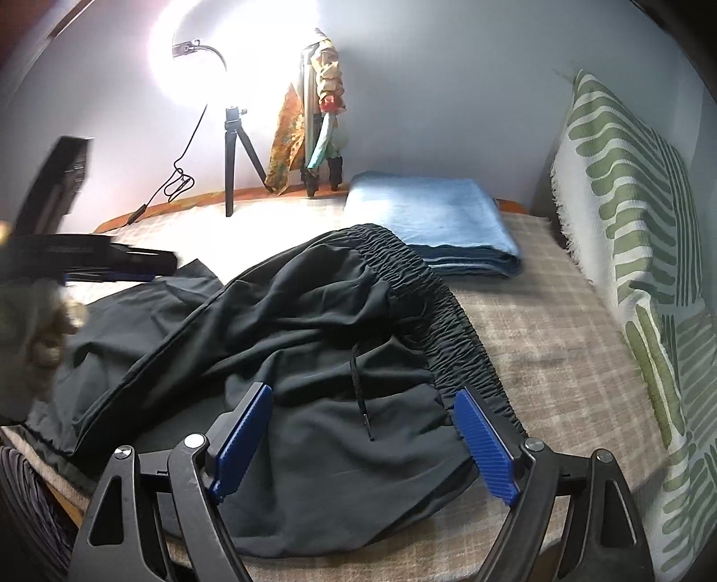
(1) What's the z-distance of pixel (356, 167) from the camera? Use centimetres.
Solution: Along the camera's viewing axis, pixel (356, 167) is 51.4 cm out.
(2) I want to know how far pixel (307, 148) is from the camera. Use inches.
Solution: The camera is separated from pixel (307, 148) by 16.0 in.
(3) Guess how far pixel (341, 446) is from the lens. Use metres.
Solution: The camera sees pixel (341, 446) at a depth of 0.184 m.
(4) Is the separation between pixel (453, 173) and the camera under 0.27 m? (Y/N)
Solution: N
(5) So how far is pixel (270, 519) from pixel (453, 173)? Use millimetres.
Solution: In the real scene, pixel (270, 519) and pixel (453, 173) are separated by 638 mm, point to point.
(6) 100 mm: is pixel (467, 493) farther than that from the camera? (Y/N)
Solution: Y
